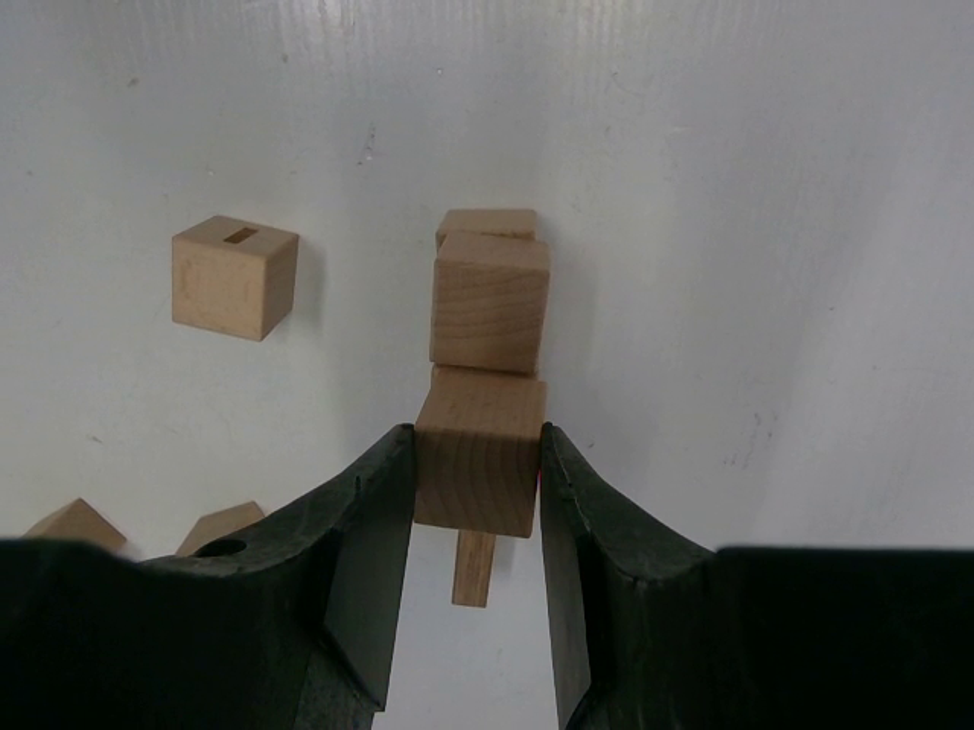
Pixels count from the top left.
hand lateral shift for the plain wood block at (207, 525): 12.3 cm to the left
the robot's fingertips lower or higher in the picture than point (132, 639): higher
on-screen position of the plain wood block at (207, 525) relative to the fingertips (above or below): below
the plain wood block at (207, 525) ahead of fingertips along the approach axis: 3.0 cm
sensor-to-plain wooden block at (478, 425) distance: 14.3 cm
